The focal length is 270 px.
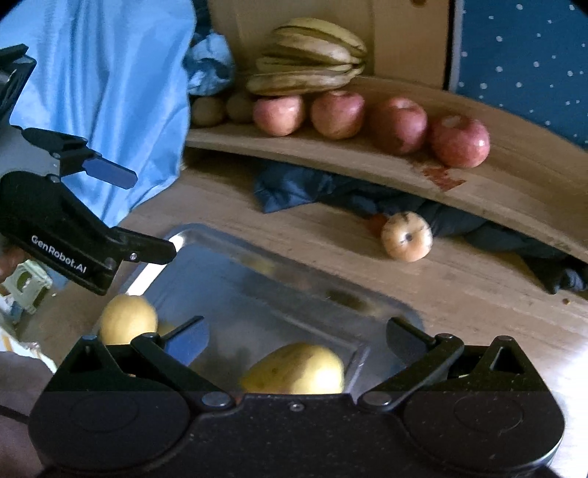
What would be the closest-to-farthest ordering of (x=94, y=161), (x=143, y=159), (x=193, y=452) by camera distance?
(x=193, y=452), (x=94, y=161), (x=143, y=159)

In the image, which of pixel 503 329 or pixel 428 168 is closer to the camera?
pixel 503 329

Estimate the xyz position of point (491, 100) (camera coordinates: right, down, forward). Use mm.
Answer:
(225, -178, 221)

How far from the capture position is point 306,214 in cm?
33.0

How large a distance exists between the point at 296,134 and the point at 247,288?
19.9cm

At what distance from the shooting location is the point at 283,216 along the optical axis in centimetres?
33.2

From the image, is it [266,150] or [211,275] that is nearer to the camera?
[211,275]

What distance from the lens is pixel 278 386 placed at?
168mm

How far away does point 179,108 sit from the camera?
0.33 meters

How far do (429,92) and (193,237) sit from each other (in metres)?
0.33

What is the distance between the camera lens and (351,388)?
20.1 cm

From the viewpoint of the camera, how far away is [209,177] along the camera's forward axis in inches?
15.96

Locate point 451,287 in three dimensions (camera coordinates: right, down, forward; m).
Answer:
(0.155, 0.034, 0.246)

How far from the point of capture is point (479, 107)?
230 mm

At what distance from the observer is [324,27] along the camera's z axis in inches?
9.25

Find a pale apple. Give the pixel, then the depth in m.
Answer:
[406, 237], 0.249 m

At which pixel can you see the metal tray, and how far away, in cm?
(228, 265), 29.1 cm

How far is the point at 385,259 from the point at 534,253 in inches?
7.39

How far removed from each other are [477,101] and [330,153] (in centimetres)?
19.1
